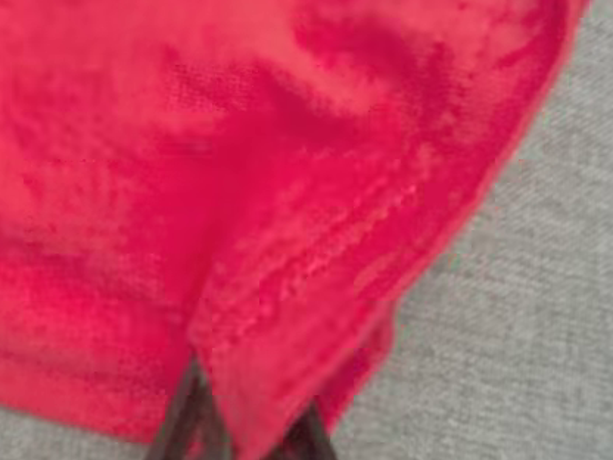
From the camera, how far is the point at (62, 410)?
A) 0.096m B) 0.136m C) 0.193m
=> A
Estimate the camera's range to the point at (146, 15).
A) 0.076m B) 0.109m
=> B
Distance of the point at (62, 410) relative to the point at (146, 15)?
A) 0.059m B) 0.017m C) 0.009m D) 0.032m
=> A
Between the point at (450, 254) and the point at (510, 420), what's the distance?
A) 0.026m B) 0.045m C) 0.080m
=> A
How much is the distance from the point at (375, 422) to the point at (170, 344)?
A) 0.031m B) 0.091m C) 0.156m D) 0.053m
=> A
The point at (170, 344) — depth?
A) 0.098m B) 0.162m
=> A
